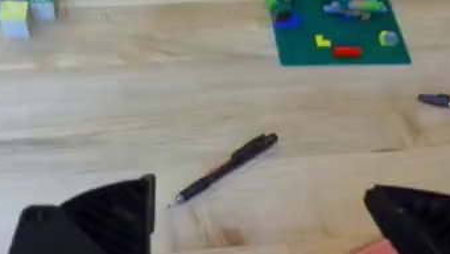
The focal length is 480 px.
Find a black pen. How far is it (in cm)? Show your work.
Pixel: (263, 142)
Opposite edges: (174, 200), (275, 134)
Span in pixels = √((275 - 174)² + (200 - 134)²) = 121 px
Actual span ≈ 13.2 cm
Depth = focal length · actual span / span in pixels = 480 · 13.2 / 121 = 52.4 cm
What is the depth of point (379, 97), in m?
0.56
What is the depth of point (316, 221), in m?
0.48
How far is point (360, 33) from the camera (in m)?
0.59
